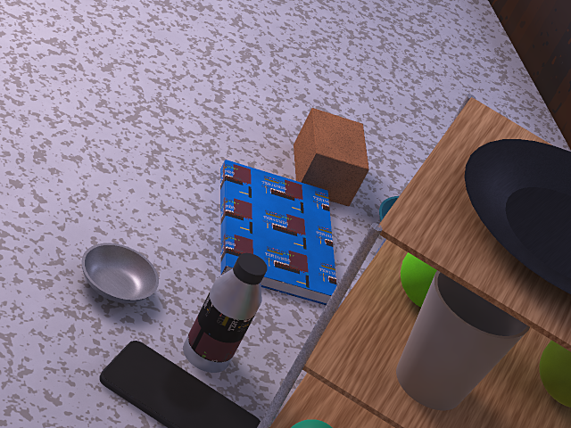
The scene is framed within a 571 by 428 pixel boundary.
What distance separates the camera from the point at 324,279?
165.5 centimetres

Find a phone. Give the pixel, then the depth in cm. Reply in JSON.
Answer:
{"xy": [170, 391], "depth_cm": 144.1}

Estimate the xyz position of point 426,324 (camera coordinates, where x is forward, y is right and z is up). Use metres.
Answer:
(1.284, 0.119, -0.093)

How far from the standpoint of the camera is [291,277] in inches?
64.34

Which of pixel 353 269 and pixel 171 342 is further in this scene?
pixel 171 342

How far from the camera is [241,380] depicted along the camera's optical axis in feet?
4.934

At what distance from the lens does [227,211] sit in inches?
66.09

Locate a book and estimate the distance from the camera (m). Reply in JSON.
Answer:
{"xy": [278, 230], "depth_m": 1.690}

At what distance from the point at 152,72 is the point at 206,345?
0.496 m

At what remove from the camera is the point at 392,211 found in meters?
1.234

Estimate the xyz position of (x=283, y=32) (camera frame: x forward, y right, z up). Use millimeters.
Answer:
(2061, -3, 246)

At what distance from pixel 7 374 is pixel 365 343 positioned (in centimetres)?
32.8

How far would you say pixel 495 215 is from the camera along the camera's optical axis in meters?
1.272

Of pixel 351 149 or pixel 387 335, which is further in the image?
pixel 351 149

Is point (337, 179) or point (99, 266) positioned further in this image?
point (337, 179)

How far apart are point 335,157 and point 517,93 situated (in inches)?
20.58

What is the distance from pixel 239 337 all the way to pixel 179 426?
114 millimetres

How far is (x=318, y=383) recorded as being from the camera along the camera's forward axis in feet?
5.041

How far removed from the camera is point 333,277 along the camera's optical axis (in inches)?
65.49
